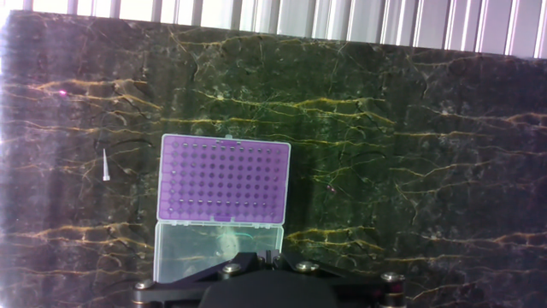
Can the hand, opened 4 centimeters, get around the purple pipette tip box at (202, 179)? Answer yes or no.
No
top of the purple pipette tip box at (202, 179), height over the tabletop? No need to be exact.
The top of the purple pipette tip box at (202, 179) is 4 centimeters above the tabletop.
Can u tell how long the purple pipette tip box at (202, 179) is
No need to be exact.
The estimate for the length of the purple pipette tip box at (202, 179) is 12 centimeters.
